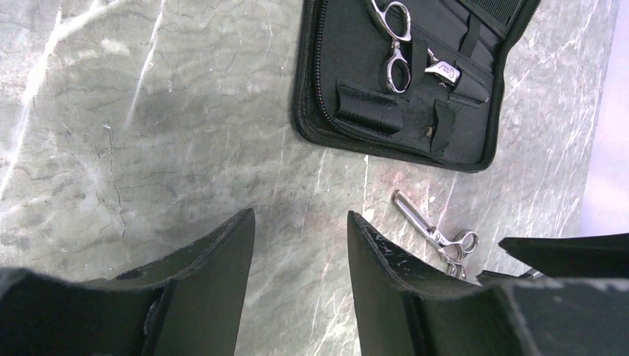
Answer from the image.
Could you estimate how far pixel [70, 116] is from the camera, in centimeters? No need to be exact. It's roughly 12cm from the lens.
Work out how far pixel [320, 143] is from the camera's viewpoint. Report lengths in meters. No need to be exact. Its depth is about 0.18m.
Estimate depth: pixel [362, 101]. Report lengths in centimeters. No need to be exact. Somewhere near 19cm.
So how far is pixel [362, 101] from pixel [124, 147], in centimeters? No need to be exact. About 13cm, straight-line.
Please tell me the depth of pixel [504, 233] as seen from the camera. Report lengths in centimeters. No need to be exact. Somewhere near 38cm.
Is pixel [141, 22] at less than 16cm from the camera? yes
